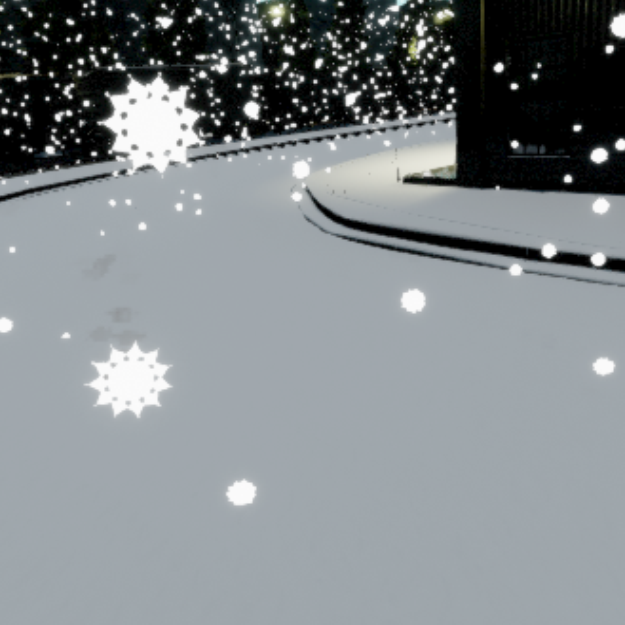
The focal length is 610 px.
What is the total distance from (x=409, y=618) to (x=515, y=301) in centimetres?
507

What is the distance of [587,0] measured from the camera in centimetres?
1132

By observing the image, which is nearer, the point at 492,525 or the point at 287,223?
the point at 492,525

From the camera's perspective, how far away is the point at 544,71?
12.5 meters

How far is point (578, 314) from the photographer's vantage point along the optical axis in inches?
271

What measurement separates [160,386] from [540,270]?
7.77m

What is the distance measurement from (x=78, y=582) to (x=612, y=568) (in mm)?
3060

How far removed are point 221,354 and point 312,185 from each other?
11087 mm

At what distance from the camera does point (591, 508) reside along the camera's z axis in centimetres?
381

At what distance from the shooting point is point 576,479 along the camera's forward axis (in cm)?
410

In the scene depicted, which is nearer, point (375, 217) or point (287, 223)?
point (375, 217)

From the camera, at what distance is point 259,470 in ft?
15.1

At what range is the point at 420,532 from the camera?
3781mm

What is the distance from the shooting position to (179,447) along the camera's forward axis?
16.5 ft

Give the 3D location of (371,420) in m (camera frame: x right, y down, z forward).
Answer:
(0.50, 0.90, 5.12)

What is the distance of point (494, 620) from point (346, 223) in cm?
966

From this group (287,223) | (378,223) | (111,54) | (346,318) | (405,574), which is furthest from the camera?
(111,54)

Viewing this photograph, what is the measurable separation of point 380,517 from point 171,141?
3.24m

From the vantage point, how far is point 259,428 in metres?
5.18

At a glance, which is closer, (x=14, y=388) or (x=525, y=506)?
(x=525, y=506)

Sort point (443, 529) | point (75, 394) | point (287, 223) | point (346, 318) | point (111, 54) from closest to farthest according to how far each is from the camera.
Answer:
point (443, 529)
point (75, 394)
point (346, 318)
point (287, 223)
point (111, 54)

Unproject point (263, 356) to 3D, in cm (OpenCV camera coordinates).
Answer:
(-53, 46, 663)

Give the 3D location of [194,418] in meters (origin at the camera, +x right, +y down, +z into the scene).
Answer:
(-1.03, 0.93, 5.45)
